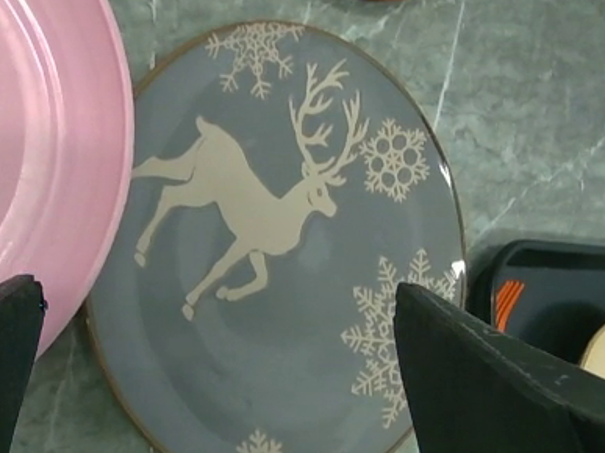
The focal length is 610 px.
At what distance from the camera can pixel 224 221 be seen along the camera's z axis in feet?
0.88

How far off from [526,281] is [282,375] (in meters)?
0.20

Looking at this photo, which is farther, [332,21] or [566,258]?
[566,258]

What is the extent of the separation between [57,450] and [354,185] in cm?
18.4

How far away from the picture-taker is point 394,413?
12.25 inches

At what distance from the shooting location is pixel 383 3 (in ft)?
1.16

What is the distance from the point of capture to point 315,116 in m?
0.30

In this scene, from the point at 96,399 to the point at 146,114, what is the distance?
0.12 meters

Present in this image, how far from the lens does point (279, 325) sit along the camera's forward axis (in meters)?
0.29

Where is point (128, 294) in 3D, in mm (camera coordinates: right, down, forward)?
(-68, 27, 236)

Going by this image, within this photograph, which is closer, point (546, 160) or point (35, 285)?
point (35, 285)

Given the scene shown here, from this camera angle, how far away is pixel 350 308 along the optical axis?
31.1 centimetres

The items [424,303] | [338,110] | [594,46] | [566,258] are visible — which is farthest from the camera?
[594,46]

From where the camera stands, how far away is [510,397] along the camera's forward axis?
0.09 m

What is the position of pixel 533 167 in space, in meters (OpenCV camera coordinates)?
(0.155, -0.040, 0.430)

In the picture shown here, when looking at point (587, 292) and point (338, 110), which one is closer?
point (338, 110)

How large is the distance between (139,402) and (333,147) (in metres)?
0.15

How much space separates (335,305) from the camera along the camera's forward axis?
1.002 feet

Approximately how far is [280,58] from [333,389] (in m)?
0.16

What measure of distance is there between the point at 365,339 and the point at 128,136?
17.1 cm

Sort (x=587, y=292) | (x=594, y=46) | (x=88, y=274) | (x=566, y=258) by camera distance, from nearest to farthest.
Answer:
1. (x=88, y=274)
2. (x=566, y=258)
3. (x=587, y=292)
4. (x=594, y=46)

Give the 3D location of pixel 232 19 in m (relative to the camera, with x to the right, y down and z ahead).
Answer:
(-0.034, -0.099, 0.289)

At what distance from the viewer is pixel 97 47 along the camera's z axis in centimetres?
19.4
